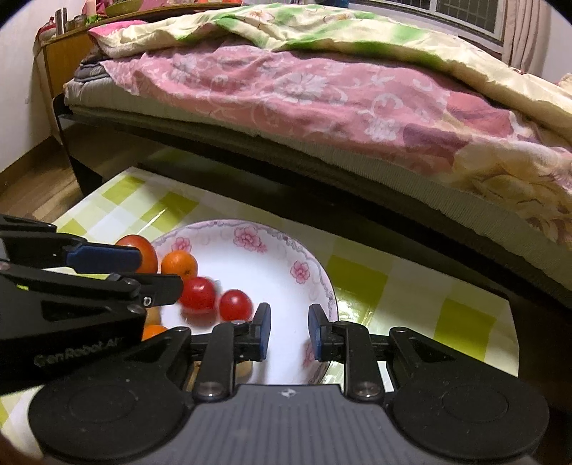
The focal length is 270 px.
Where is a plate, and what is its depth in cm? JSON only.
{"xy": [255, 259], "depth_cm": 23.8}
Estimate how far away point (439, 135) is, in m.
0.14
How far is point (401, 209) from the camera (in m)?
0.21
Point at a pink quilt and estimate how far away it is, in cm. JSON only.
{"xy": [420, 120], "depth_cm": 15.2}
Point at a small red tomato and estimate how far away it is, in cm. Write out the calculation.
Position in the image: (235, 306)
Edge pixels: (218, 305), (252, 305)
Span in the image = 252 − 218 = 34 px
Actual span ≈ 2.4 cm
Distance = focal length × actual span / span in the image = 270 × 2.4 / 34 = 19.1 cm
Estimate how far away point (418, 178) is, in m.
0.18
